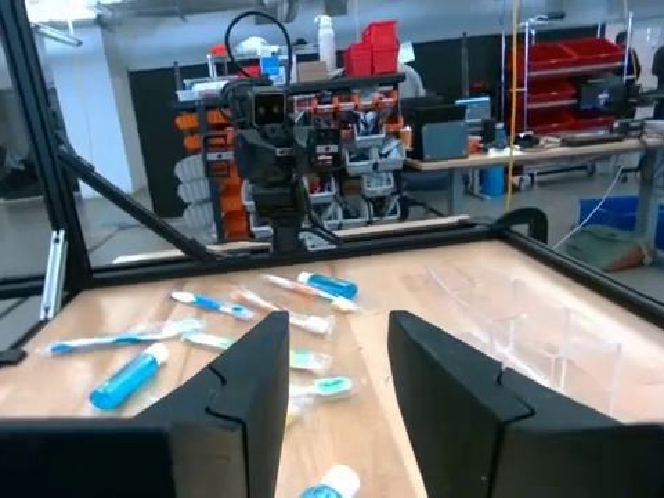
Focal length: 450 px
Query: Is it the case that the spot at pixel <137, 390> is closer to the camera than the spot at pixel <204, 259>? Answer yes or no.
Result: Yes.
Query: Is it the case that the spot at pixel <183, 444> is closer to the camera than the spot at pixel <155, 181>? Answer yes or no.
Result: Yes.
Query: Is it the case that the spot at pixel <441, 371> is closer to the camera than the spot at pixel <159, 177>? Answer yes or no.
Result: Yes.
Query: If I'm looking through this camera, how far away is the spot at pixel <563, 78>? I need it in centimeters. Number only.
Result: 438.0
